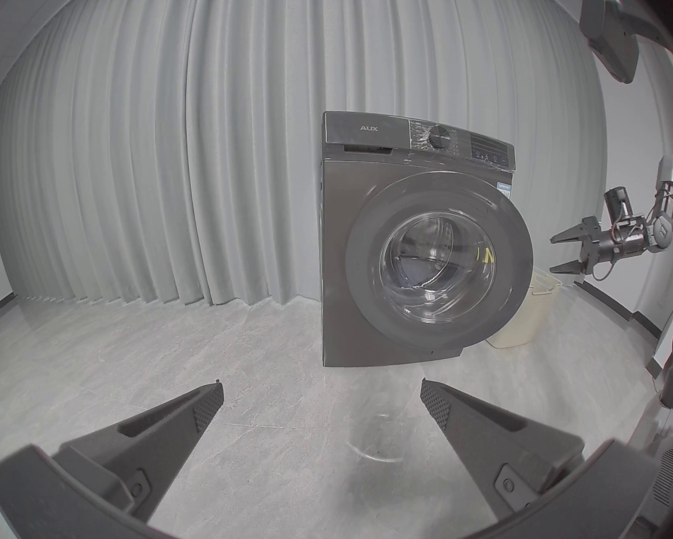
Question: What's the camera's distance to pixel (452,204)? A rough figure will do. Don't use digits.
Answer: forty-four centimetres

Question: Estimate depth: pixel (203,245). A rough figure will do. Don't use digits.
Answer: ninety-eight centimetres

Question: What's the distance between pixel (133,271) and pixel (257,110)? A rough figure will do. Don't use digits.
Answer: one hundred twenty centimetres

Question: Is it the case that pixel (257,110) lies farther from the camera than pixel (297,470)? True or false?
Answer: true

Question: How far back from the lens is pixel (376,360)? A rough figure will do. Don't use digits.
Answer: seventy-seven centimetres

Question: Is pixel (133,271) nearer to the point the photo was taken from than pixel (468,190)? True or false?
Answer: false

